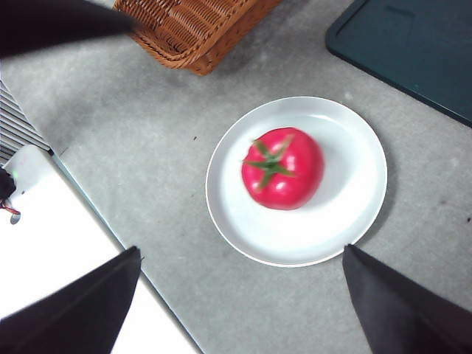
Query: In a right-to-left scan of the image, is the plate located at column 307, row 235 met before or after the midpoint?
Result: before
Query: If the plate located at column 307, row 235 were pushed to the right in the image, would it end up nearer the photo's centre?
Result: no
